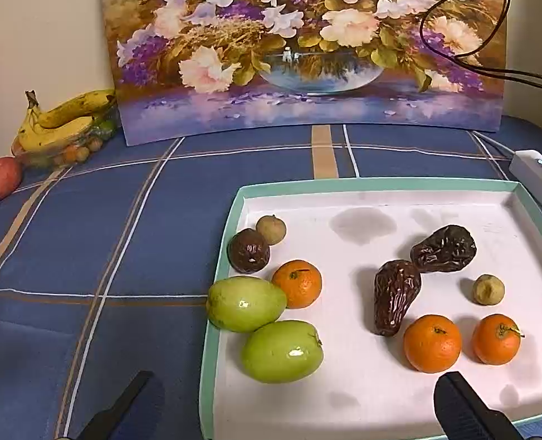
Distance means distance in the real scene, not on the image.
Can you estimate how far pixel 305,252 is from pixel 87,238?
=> approx. 9.7 in
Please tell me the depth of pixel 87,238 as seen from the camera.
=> approx. 13.7 in
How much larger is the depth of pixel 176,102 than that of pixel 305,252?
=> approx. 7.5 in
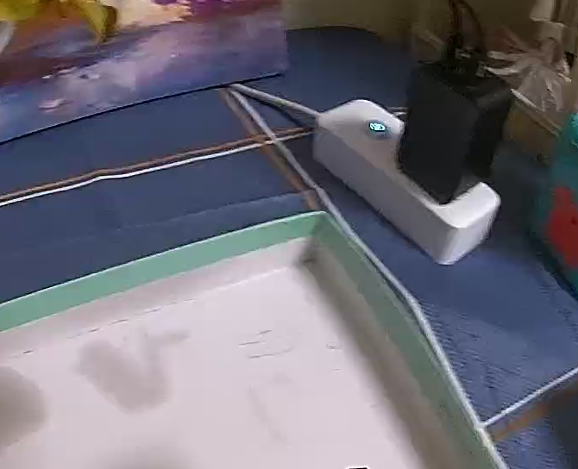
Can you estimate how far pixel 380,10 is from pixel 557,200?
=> approx. 12.8 in
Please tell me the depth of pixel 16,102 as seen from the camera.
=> approx. 13.0 in
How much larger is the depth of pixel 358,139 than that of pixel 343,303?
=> approx. 2.7 in
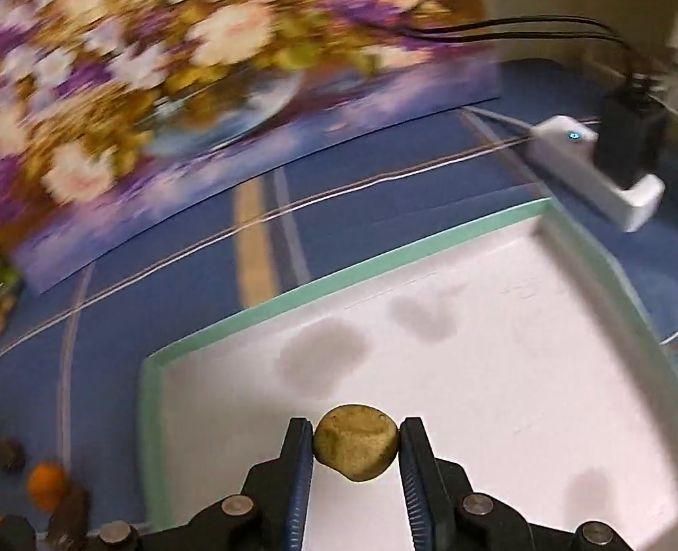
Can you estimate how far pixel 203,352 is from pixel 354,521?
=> approx. 5.7 in
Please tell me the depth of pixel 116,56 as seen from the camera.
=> approx. 11.3 in
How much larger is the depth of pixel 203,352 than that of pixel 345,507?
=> approx. 2.7 in
